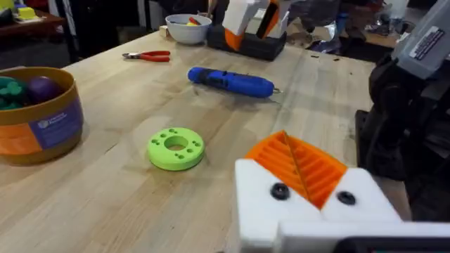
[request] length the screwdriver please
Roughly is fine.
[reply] 208 mm.
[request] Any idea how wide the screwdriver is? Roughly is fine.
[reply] 43 mm.
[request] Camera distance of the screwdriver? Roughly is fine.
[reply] 582 mm.
